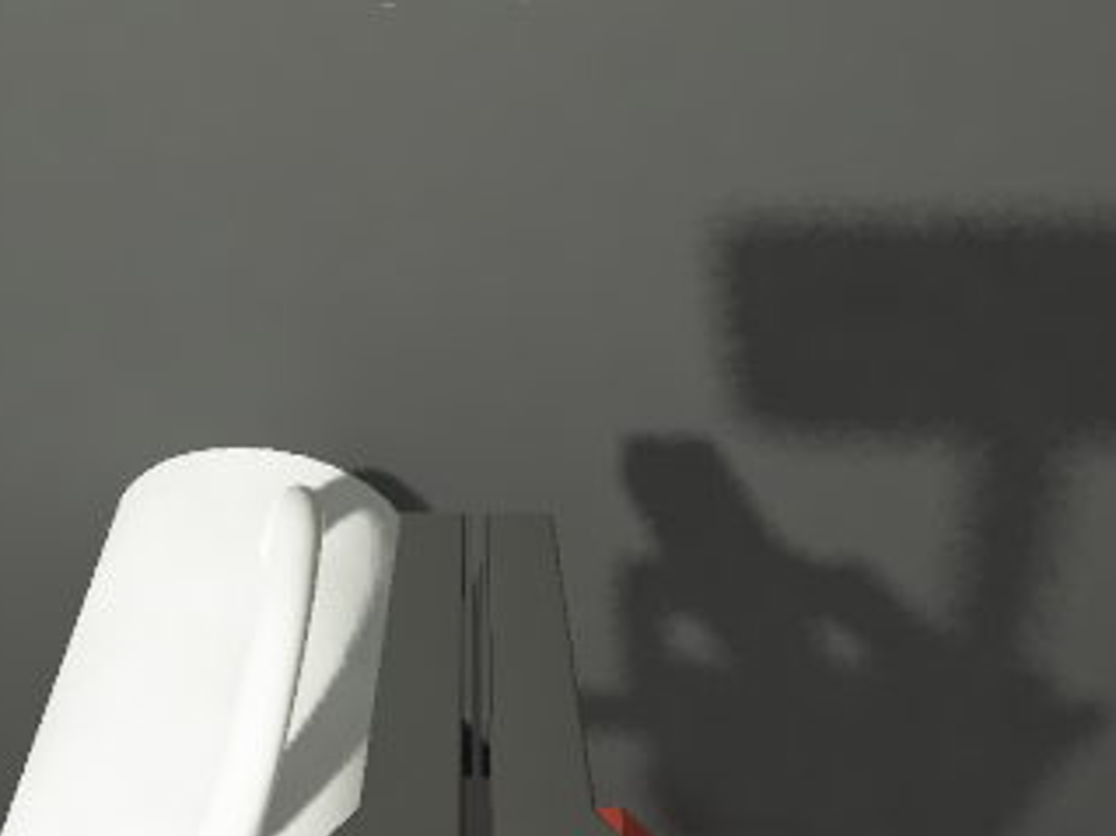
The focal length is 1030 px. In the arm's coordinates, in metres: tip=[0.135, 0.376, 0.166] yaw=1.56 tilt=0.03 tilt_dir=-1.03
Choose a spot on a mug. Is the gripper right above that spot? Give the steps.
Mug: pixel (176, 697)
Spot straight below the gripper: (488, 129)
Error right in the picture ≈ -0.060 m
Error up in the picture ≈ -0.094 m
Picture right, in the arm's axes = (cos(yaw), sin(yaw)) = (cos(1.56), sin(1.56)) = (0.011, 1.000)
Picture up, in the arm's axes = (-sin(yaw), cos(yaw)) = (-1.000, 0.011)
Move = error right × picture right + error up × picture up = -0.060 × (0.011, 1.000) + (-0.094) × (-1.000, 0.011) = (0.093, -0.061) m
Target = tip + move = (0.135, 0.376) + (0.093, -0.061) = (0.228, 0.315) m
Distance to move = √(0.093² + (-0.061)²) = 0.111 m
Lined up (within 0.02 m)? 0.111 ≥ 0.02, so no
